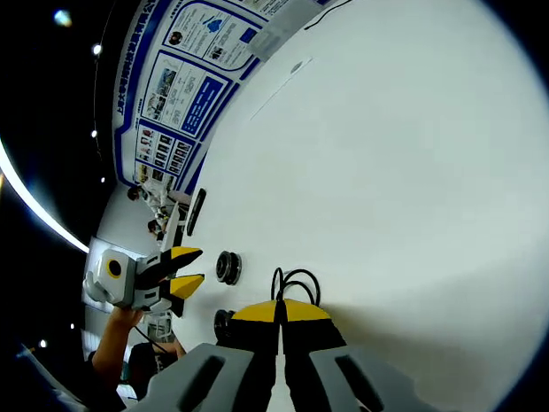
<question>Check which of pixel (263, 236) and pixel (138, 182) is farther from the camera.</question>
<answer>pixel (138, 182)</answer>
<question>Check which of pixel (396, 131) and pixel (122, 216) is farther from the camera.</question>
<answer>pixel (122, 216)</answer>
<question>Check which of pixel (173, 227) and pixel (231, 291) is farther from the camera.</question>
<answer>pixel (173, 227)</answer>
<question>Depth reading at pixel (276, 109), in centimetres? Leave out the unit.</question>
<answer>31.9</answer>
